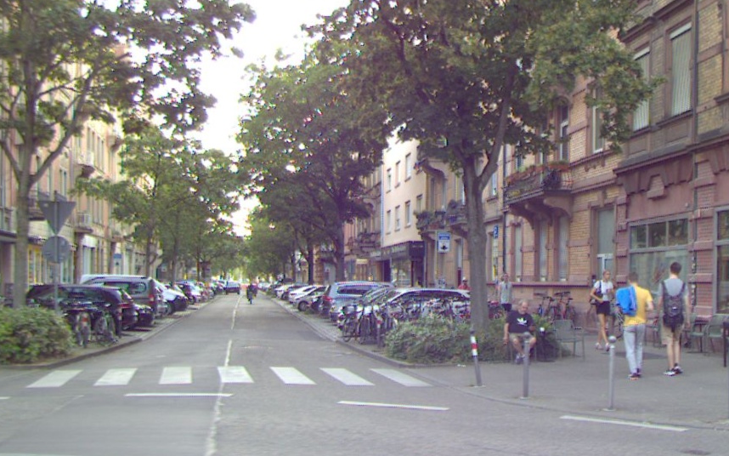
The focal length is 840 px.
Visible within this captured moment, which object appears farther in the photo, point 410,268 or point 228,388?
point 410,268

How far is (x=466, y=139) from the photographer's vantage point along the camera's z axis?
1922 cm

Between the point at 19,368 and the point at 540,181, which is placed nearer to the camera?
the point at 19,368

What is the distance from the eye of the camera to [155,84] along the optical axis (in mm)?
19295

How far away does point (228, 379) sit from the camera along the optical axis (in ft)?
42.6

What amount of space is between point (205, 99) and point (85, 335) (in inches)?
270

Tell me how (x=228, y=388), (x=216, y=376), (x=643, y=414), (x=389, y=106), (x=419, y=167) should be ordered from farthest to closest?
(x=419, y=167) > (x=389, y=106) > (x=216, y=376) > (x=228, y=388) > (x=643, y=414)

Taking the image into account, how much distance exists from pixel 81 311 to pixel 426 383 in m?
10.2

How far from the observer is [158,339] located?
2234 cm

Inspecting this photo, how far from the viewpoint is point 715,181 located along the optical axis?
18.1 m

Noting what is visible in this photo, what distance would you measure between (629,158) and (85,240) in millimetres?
39487

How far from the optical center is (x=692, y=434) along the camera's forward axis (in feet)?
27.2

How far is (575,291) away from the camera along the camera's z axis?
25.9 metres

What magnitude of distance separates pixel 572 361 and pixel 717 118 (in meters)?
6.40

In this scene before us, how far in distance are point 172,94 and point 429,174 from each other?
28274mm

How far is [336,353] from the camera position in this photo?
728 inches

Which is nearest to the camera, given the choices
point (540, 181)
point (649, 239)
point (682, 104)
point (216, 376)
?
point (216, 376)

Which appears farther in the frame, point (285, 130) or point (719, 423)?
point (285, 130)

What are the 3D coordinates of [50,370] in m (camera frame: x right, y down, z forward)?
(-5.40, 2.37, 14.51)

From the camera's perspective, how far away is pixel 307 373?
46.3 ft

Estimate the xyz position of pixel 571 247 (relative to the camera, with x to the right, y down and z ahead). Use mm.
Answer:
(6567, 597, 26314)

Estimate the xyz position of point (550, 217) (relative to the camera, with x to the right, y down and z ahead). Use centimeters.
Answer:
(631, -33, 2812)

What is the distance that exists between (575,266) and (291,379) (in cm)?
1491
